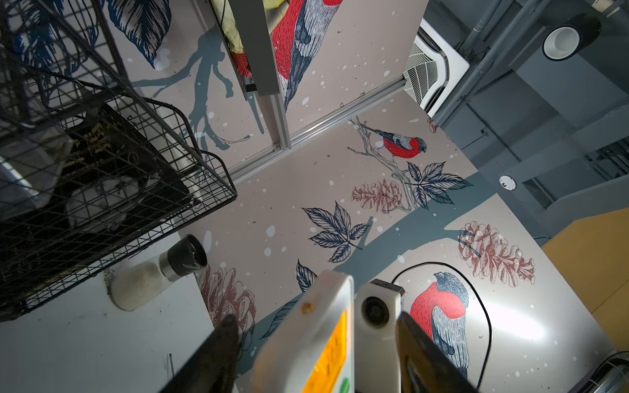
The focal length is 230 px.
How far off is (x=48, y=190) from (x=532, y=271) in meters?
1.024

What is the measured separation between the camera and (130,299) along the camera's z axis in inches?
14.53

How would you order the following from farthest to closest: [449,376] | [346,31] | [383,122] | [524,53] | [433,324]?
1. [524,53]
2. [383,122]
3. [433,324]
4. [346,31]
5. [449,376]

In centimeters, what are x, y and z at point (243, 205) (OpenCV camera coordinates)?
(-23.8, 2.5, 78.0)

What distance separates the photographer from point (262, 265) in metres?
0.726

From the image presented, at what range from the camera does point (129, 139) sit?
0.243 meters

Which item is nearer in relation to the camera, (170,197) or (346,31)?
(170,197)

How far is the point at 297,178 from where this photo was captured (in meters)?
0.803

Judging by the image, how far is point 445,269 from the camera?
711mm

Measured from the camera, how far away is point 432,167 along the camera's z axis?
31.41 inches

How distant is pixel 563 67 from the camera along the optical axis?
4.805 ft

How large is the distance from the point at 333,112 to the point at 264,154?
292mm

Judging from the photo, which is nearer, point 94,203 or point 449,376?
point 449,376

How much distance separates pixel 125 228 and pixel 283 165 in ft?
1.945

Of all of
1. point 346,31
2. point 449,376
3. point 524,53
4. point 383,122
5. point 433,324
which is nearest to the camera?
point 449,376

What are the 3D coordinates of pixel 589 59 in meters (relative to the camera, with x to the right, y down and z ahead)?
(1.655, -0.773, 1.356)

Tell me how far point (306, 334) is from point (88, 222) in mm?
292

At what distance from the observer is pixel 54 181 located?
0.151 m

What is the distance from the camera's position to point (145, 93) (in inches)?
17.63

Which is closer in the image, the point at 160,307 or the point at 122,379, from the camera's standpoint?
the point at 122,379

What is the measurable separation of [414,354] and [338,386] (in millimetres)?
40

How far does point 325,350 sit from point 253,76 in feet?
1.163

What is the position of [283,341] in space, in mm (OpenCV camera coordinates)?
(-10, 42, 74)
